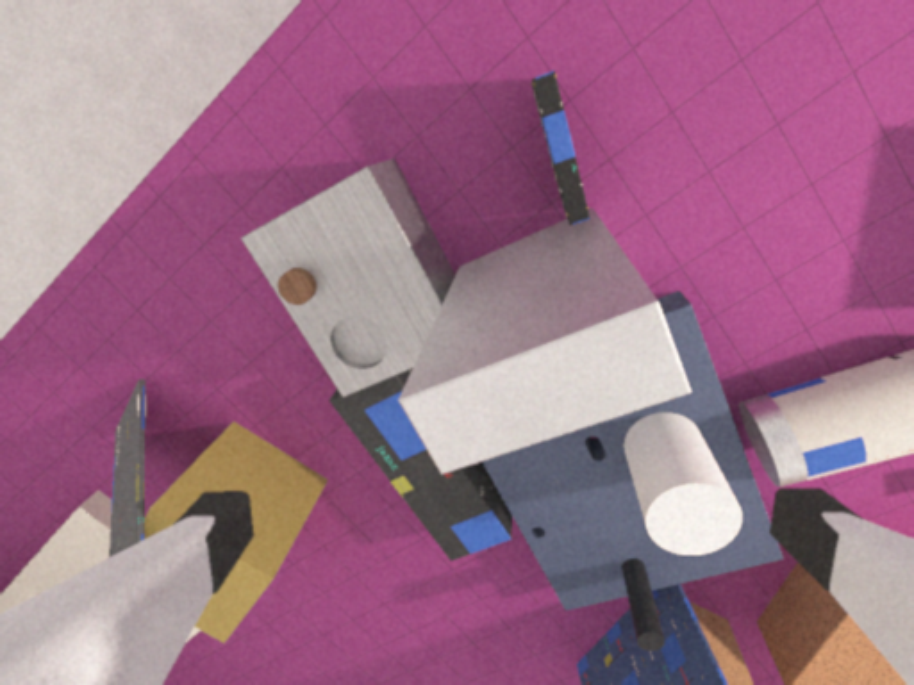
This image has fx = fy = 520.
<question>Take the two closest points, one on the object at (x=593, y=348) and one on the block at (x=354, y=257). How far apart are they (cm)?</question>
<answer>0.5 cm.</answer>
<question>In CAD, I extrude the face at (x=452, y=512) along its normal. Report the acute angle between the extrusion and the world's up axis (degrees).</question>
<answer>0°.</answer>
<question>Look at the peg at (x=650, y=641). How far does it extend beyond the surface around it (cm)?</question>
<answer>5.9 cm.</answer>
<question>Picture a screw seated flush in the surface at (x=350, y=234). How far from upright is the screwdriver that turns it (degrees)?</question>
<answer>0°.</answer>
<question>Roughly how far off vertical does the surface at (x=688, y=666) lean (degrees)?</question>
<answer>11°.</answer>
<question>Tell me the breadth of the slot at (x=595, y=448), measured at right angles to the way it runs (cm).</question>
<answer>1.0 cm.</answer>
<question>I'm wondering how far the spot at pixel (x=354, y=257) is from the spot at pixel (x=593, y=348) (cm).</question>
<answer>16.0 cm.</answer>
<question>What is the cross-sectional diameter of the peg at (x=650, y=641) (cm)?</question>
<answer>1.7 cm.</answer>
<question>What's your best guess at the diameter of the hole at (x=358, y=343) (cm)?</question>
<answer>3.3 cm.</answer>
